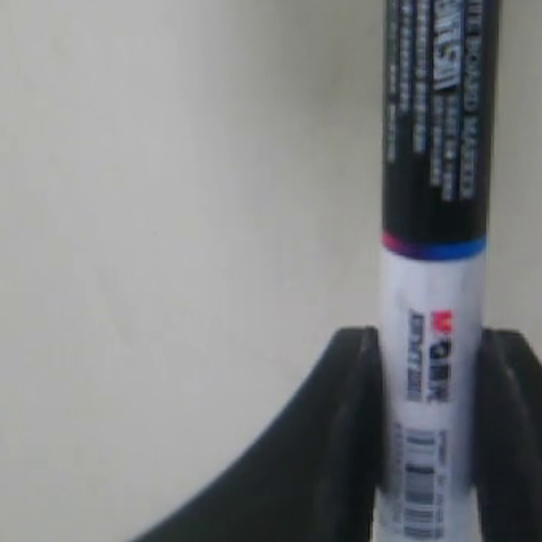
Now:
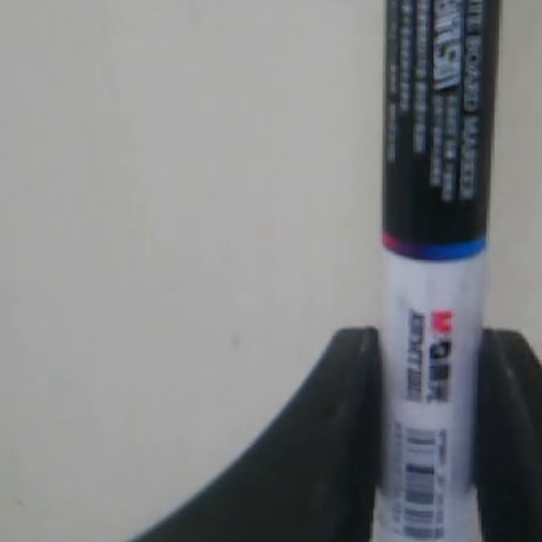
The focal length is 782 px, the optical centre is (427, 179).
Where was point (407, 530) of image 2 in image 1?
moved
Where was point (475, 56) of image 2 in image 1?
moved
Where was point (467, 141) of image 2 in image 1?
moved
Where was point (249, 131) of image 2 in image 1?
[208, 437]
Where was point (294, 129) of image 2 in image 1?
[243, 435]
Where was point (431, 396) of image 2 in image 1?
moved
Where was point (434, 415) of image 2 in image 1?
moved
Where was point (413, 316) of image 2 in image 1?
moved
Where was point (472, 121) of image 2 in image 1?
moved
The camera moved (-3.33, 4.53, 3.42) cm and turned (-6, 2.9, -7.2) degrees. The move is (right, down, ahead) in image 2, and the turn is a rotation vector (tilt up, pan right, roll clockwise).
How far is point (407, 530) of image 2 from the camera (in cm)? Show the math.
In image 1: it moved, so can't triangulate
Depth by eye: about 10.8 cm
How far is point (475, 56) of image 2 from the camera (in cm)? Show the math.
In image 1: it moved, so can't triangulate
Depth by eye: about 8.9 cm
